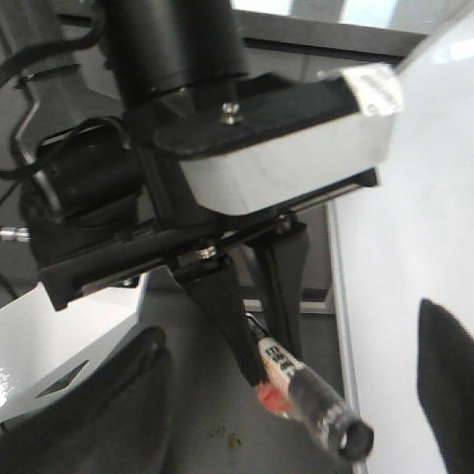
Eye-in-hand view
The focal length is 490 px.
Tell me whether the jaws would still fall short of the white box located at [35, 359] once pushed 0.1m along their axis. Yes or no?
yes

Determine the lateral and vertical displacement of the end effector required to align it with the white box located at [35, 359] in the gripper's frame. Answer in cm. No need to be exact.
left 24cm, down 20cm

